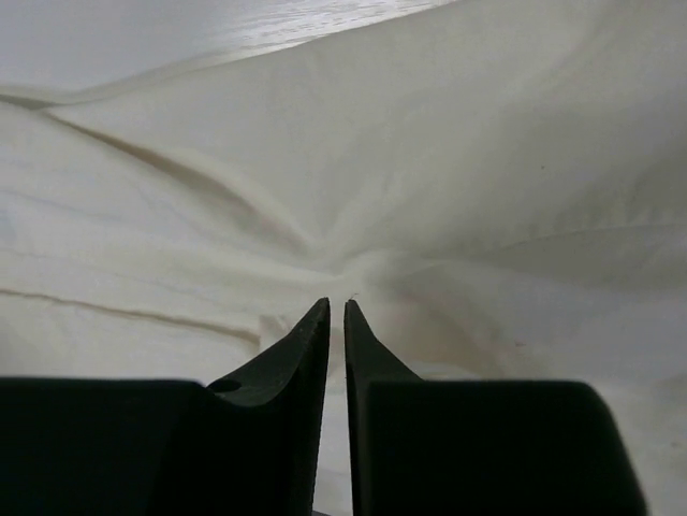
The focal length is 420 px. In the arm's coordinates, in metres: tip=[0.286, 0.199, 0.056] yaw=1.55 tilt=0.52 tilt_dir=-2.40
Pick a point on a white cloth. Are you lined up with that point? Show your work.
White cloth: at (466, 167)
Spot straight below the gripper: (376, 254)
Error right in the picture ≈ 0.033 m
Error up in the picture ≈ 0.042 m
Picture right, in the arm's axes = (cos(yaw), sin(yaw)) = (cos(1.55), sin(1.55)) = (0.021, 1.000)
Picture up, in the arm's axes = (-sin(yaw), cos(yaw)) = (-1.000, 0.021)
Move = error right · picture right + error up · picture up = 0.033 · (0.021, 1.000) + 0.042 · (-1.000, 0.021) = (-0.041, 0.034) m
Target = tip + move = (0.286, 0.199) + (-0.041, 0.034) = (0.245, 0.233) m
Distance to move = √((-0.041)² + 0.034²) = 0.053 m
Lined up (within 0.02 m)? 0.053 ≥ 0.02, so no
